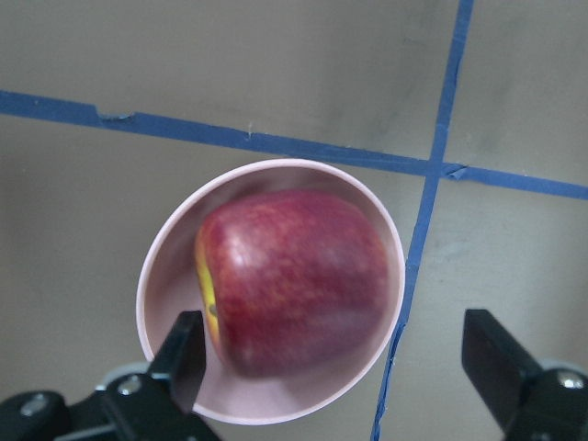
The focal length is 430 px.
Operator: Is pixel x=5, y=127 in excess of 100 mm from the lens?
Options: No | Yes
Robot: Yes
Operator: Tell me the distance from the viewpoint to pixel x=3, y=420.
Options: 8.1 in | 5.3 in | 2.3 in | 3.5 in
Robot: 3.5 in
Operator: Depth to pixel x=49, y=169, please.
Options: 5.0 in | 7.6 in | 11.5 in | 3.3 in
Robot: 7.6 in
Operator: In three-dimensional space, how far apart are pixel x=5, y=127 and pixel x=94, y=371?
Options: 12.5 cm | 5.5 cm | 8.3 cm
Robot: 12.5 cm
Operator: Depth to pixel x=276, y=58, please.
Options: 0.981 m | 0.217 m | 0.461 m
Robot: 0.217 m
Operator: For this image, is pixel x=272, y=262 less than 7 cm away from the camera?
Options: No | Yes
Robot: No
